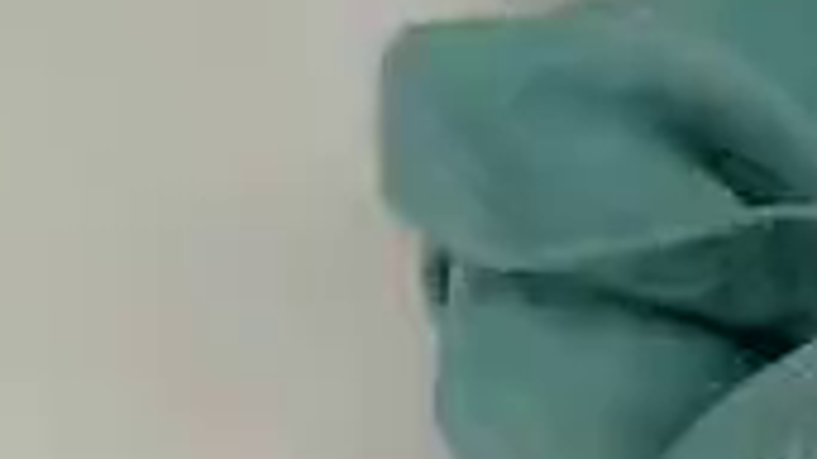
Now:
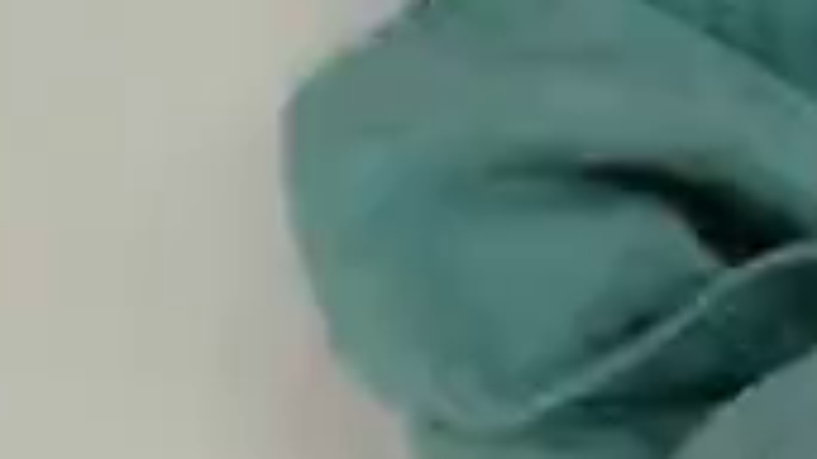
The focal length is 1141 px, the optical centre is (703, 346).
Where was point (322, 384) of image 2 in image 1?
[385, 376]
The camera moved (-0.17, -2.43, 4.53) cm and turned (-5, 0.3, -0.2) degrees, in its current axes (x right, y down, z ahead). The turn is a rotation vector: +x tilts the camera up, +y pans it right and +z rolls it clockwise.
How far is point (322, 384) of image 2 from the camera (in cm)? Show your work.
Match in image 1: (385, 376)
Lens distortion: small
Without the rotation = (385, 376) rotated by (5, -0.3, 0.2) degrees = (378, 275)
Shift in y = 275 − 384 = -109 px
Pixels from centre = 275 − 346 = -71 px
Depth = (focal length × move down − pixels from centre × move ahead) ÷ shift = (1141 × (-2.43) − (-71) × 4.53) ÷ (-109) = (-2772.63 − (-321.63)) ÷ (-109) = -2451 ÷ (-109) = 22.5 cm
